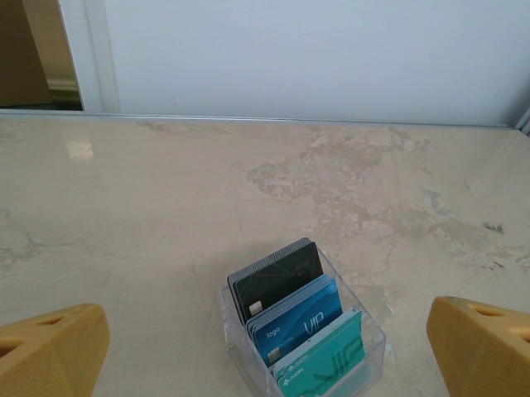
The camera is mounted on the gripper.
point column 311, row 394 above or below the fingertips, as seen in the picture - below
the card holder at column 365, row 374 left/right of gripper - right
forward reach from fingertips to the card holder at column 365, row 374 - 4.1 in
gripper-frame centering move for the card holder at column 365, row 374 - 3.3 in right and 6.9 in down
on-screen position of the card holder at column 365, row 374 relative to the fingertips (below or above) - below
